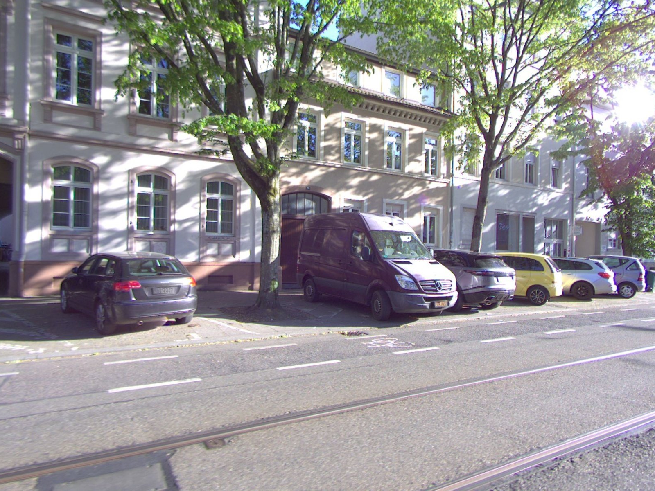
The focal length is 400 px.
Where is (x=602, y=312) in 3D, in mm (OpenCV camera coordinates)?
(7362, 1735, 11013)

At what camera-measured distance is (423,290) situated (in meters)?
9.07

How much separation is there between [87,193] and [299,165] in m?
7.20

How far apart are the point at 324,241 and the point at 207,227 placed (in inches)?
200

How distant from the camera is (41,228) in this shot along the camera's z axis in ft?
36.7

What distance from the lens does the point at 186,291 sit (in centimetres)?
772

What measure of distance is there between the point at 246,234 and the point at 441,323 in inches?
305

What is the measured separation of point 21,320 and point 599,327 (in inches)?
468

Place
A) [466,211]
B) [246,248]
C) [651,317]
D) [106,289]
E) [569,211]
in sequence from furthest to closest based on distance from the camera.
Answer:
1. [569,211]
2. [466,211]
3. [246,248]
4. [651,317]
5. [106,289]

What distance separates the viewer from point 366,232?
396 inches

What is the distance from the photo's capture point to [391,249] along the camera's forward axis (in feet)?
37.5

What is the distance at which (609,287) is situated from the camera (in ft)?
48.7

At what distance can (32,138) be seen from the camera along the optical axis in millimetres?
11083

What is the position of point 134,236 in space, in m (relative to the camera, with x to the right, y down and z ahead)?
(-6.07, -0.27, 12.45)

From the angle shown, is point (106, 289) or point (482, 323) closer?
point (106, 289)

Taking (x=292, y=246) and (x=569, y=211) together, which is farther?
(x=569, y=211)

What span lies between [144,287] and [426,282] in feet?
19.4

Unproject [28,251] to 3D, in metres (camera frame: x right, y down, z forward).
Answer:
(-8.39, 0.16, 11.06)

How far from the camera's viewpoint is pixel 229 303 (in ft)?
35.3

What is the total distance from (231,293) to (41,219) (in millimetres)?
5710

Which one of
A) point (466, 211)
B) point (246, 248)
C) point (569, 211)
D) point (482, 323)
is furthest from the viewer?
point (569, 211)

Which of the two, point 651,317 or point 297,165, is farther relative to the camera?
point 297,165

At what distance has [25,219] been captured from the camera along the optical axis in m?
11.0
